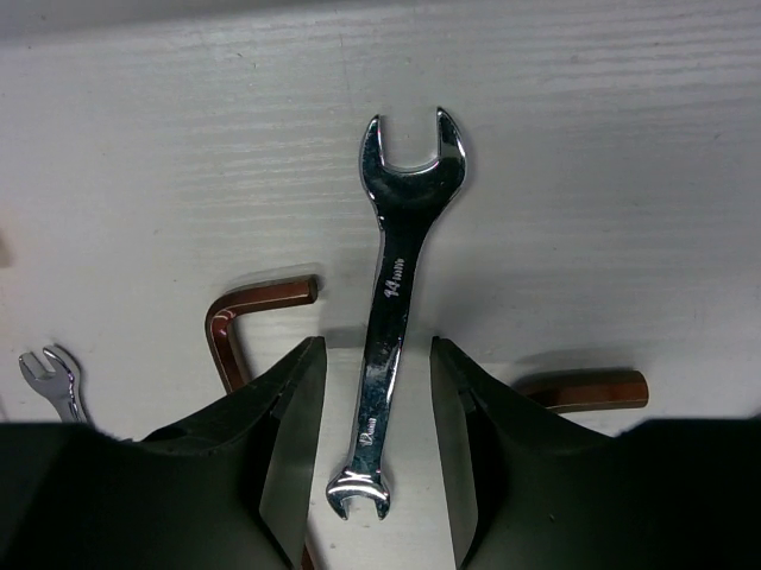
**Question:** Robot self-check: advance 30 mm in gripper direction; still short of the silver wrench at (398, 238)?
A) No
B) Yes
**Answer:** A

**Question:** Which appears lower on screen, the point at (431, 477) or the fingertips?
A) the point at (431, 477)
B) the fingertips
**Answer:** A

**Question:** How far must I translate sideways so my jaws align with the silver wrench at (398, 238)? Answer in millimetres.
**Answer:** right: 6 mm

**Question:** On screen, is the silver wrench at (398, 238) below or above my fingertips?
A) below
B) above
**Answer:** B

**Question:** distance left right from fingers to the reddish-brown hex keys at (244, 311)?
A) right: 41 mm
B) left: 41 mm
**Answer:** B

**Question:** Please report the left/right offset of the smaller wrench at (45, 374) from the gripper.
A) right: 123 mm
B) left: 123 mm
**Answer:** B

